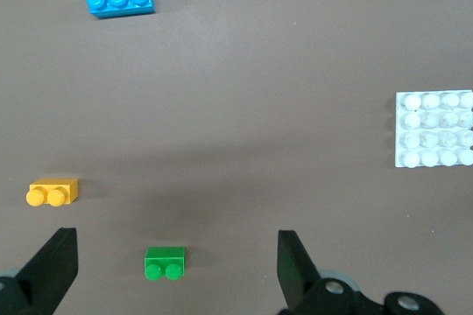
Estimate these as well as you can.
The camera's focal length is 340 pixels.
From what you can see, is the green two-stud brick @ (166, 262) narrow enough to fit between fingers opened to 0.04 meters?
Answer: No
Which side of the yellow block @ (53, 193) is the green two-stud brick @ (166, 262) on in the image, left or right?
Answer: right
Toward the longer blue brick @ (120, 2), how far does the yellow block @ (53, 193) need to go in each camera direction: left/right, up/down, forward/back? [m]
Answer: right 0.106, up 0.283, back 0.020
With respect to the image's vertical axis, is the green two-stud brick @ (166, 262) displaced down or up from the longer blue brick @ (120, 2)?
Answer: down
